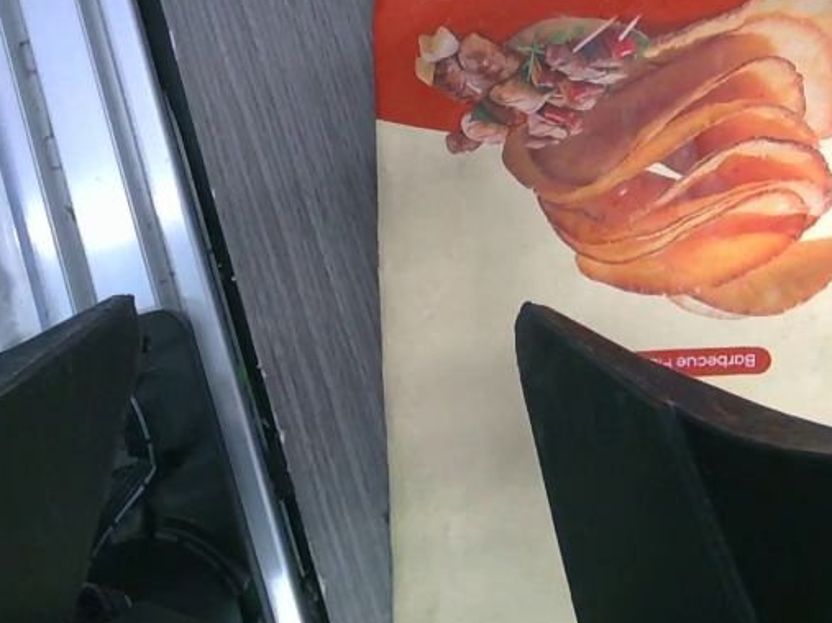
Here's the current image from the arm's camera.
Q1. How far past the fingertips, in the pointing direction, is the bag at pixel (617, 28)?
A. 2cm B. 5cm C. 9cm D. 3cm
A1. C. 9cm

Q2. Left of the end effector or right of it, where's the bag at pixel (617, 28)?
A. right B. left
A2. A. right

